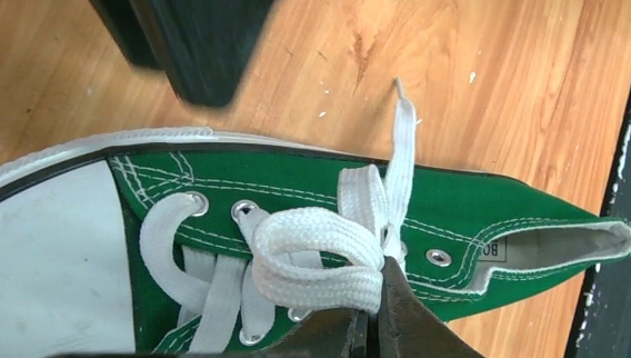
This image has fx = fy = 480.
Q: Please determine whether the point at x=619, y=162 is closer to the camera than the point at x=332, y=23.
A) No
B) Yes
A: A
Q: Nearer to camera: the point at x=457, y=61, or the point at x=466, y=309?
A) the point at x=457, y=61
B) the point at x=466, y=309
A: B
Q: The point at x=356, y=8 and the point at x=167, y=59: which one is nearer to the camera?
A) the point at x=167, y=59
B) the point at x=356, y=8
A: A
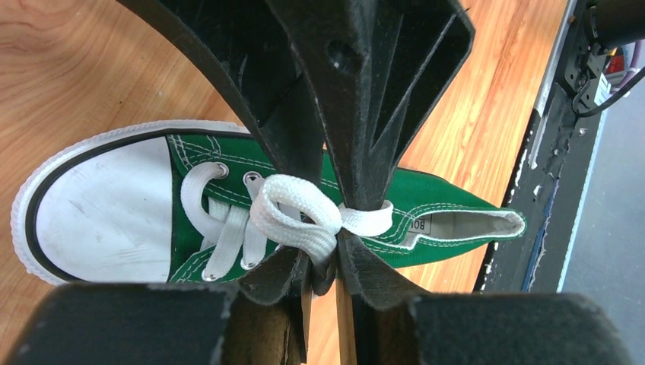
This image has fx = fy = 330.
Q: Please determine whether the point at x=221, y=235 is closer to the camera than the point at x=519, y=101.
A) No
B) Yes
A: B
Q: Nearer to camera: the point at x=69, y=86, or the point at x=625, y=20?
A) the point at x=625, y=20
B) the point at x=69, y=86
A: B
Q: The point at x=483, y=163 and the point at x=158, y=172: which one is nearer to the camera?
A) the point at x=158, y=172
B) the point at x=483, y=163
A: A
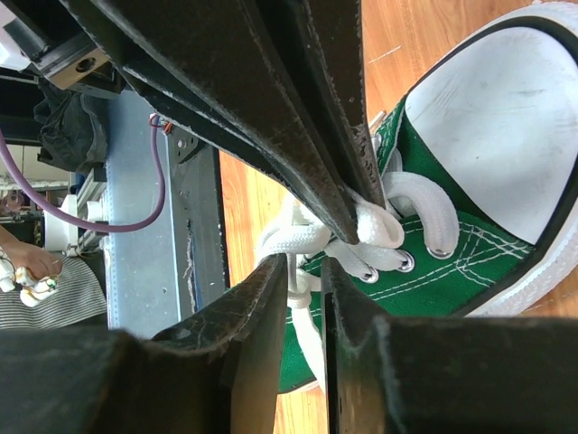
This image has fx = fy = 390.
Q: Please determine whether the point at x=349, y=225 is closer to the camera than the point at x=239, y=261.
A) No
B) Yes
A: B
Q: Nearer to camera: the point at x=358, y=167, or the point at x=0, y=180?
A) the point at x=358, y=167
B) the point at x=0, y=180
A: A
Q: The point at x=358, y=72 and the point at x=114, y=305: which one is nearer to the camera?
A) the point at x=114, y=305
B) the point at x=358, y=72
A: B
